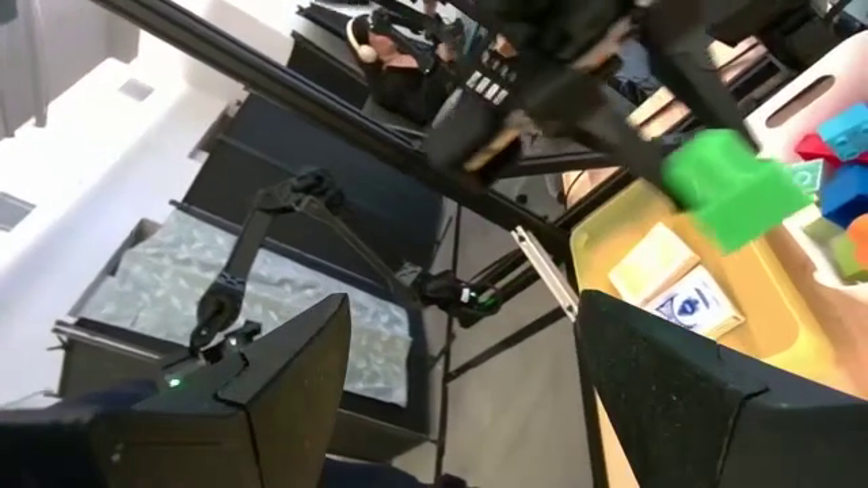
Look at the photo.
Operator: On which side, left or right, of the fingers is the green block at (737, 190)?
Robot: right
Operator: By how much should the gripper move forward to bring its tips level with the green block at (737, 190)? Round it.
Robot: roughly 0.05 m
